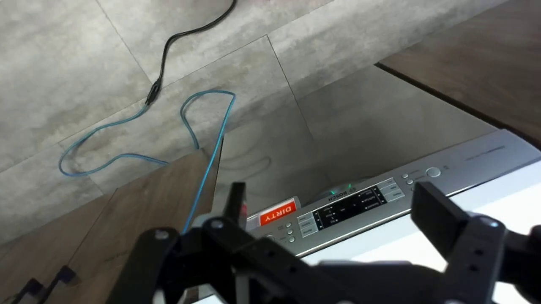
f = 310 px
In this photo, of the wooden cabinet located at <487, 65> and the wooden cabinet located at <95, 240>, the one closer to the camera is the wooden cabinet located at <487, 65>.
